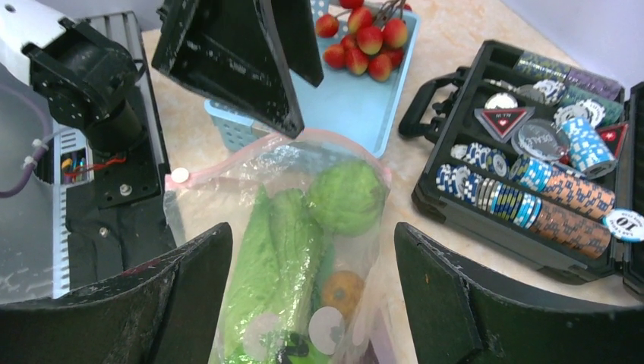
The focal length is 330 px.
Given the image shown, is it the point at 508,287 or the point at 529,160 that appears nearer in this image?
the point at 508,287

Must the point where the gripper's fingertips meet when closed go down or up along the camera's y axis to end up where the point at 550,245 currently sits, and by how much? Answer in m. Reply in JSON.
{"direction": "down", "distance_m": 0.042}

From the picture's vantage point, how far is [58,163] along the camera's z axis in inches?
16.33

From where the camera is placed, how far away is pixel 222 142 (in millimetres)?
449

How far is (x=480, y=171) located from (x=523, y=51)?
24.2cm

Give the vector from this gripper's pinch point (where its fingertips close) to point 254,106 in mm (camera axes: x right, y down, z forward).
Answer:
(-35, -65, 40)

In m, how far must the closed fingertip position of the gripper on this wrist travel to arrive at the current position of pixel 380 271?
0.237

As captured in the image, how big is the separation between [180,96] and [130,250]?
0.244 metres

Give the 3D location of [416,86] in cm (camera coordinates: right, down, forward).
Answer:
(15.2, -15.8, 52.8)

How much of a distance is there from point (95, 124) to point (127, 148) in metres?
0.057

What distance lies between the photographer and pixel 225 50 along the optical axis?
6.73 inches

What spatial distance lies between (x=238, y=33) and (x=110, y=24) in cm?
56.5

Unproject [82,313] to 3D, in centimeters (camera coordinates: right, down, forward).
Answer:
(-4.0, 2.2, 5.4)

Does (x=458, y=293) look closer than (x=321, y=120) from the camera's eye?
Yes

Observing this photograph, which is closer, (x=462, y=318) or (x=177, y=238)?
(x=462, y=318)

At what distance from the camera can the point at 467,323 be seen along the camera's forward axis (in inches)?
3.08

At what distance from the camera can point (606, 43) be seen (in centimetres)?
56.3

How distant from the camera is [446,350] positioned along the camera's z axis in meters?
0.090

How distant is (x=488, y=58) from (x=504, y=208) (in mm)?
271

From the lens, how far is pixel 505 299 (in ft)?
0.226

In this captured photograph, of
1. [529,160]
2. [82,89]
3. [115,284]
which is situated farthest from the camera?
[529,160]

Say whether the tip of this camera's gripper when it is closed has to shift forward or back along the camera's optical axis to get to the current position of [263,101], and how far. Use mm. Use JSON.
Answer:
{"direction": "forward", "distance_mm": 38}

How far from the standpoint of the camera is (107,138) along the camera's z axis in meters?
0.389

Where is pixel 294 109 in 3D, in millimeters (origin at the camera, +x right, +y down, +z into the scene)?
(-16, -43, 189)

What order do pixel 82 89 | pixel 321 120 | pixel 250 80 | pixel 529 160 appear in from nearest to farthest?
pixel 250 80 < pixel 82 89 < pixel 529 160 < pixel 321 120

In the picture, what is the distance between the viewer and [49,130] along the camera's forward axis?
442mm

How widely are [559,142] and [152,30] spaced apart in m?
0.654
